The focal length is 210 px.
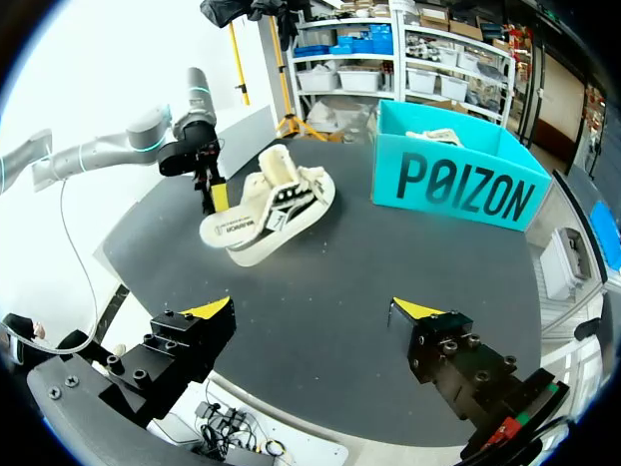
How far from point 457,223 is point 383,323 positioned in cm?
26.4

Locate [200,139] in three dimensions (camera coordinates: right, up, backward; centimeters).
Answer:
(-18.9, 15.9, -30.0)

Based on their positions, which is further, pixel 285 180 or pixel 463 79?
pixel 463 79

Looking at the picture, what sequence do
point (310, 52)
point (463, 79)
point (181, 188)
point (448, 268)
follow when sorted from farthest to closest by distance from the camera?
point (310, 52)
point (463, 79)
point (181, 188)
point (448, 268)

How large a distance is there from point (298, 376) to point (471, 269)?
325 millimetres

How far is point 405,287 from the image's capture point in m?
0.29

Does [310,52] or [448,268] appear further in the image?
[310,52]

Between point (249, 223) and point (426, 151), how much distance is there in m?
0.32

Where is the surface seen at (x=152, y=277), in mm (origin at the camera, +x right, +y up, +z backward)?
(-348, -100, -362)

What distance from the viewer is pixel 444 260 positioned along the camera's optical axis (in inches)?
12.14

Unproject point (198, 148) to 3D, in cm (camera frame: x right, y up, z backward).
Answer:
(-18.6, 13.9, -29.4)

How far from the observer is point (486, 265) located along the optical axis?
0.28 m

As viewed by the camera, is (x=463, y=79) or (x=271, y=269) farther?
(x=463, y=79)

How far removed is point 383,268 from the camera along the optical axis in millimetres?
320

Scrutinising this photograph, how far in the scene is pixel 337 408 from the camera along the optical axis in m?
0.19

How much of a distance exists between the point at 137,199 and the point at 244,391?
54.98 inches

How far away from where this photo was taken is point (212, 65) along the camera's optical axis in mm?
1306

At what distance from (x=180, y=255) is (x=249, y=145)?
15.96 inches

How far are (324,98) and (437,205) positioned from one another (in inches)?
93.97

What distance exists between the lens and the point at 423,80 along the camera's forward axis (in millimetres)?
1372

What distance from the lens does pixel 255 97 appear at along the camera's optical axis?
74.79 inches

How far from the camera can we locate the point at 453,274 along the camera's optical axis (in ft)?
0.94

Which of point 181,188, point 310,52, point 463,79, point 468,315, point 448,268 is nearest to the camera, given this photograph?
point 468,315
